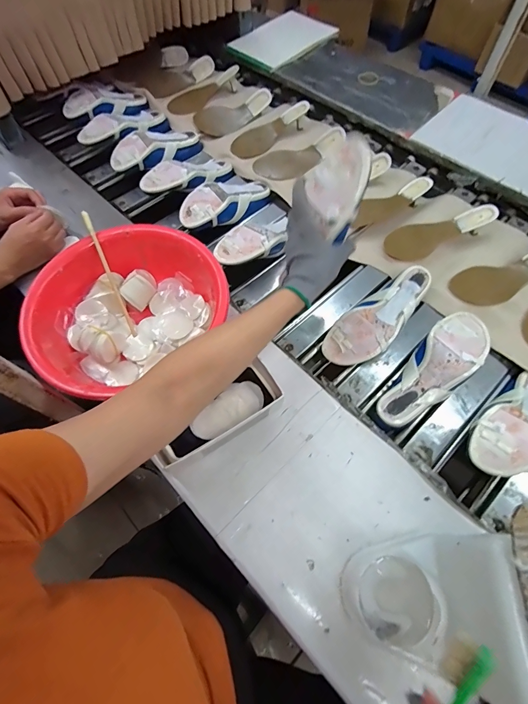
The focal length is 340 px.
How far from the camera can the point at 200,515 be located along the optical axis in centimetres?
45.7

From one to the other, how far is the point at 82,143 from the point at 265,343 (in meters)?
0.796

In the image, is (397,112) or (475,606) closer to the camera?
(475,606)

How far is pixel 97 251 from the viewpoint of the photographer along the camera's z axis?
0.557m

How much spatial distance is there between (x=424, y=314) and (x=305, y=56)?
0.931 metres

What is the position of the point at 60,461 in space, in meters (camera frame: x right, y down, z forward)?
(-0.135, 0.073, 0.228)

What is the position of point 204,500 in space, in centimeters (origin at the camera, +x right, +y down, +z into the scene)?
(-8.0, 20.0, 46.5)

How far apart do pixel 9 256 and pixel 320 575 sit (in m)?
0.709

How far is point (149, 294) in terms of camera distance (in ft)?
1.942

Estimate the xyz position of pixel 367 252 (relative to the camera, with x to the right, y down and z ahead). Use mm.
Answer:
(210, -203, 701)

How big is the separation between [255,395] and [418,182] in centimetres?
64.6

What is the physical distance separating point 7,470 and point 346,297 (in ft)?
1.875

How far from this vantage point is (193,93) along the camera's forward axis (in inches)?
40.15

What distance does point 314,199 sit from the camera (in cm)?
45.5

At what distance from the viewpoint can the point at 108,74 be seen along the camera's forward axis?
3.333ft

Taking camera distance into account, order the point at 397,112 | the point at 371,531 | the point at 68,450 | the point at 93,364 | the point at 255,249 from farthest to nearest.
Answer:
the point at 397,112 → the point at 255,249 → the point at 93,364 → the point at 371,531 → the point at 68,450

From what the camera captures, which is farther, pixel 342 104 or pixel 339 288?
pixel 342 104

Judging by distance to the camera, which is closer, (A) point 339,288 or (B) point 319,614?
(B) point 319,614

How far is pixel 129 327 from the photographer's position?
22.85 inches

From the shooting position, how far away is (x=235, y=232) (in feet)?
2.176

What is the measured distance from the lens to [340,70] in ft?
3.247

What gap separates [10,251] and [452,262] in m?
0.834

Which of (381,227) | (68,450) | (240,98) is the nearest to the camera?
(68,450)
